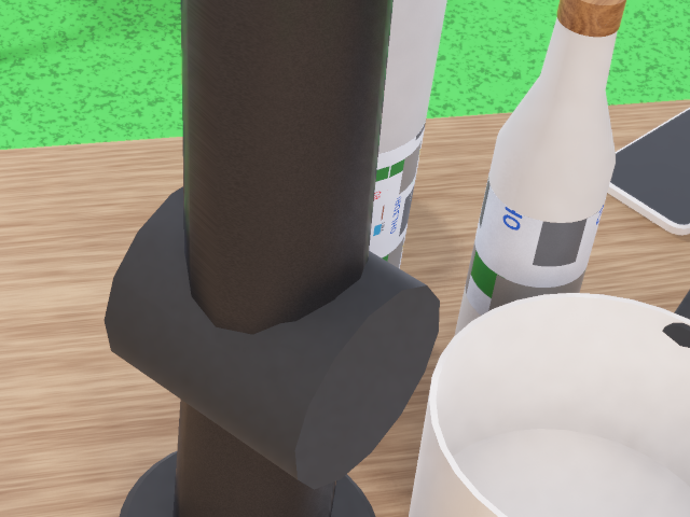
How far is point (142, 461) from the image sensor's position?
0.797m

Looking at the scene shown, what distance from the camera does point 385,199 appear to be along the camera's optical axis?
0.775 metres

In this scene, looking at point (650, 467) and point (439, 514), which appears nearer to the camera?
point (439, 514)

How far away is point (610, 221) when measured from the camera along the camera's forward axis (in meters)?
0.986

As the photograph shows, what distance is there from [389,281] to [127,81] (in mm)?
1700

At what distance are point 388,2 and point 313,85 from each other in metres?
0.037

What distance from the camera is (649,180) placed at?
1.009 meters

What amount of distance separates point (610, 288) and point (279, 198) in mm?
428

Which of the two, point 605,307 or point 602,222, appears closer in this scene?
point 605,307

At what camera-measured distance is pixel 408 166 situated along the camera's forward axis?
77.4 centimetres

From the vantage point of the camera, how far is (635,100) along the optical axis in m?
2.362

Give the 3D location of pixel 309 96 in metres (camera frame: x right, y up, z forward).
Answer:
(-0.011, 0.053, 0.520)

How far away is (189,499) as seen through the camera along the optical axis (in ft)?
2.246

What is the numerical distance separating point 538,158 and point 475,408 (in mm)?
131

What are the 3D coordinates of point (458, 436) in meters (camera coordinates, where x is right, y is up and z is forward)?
(0.057, -0.090, 0.810)

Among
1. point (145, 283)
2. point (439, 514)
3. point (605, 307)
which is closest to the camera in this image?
point (145, 283)

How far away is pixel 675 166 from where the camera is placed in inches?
40.28

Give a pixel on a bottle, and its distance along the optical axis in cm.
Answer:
(549, 170), 77.5 cm
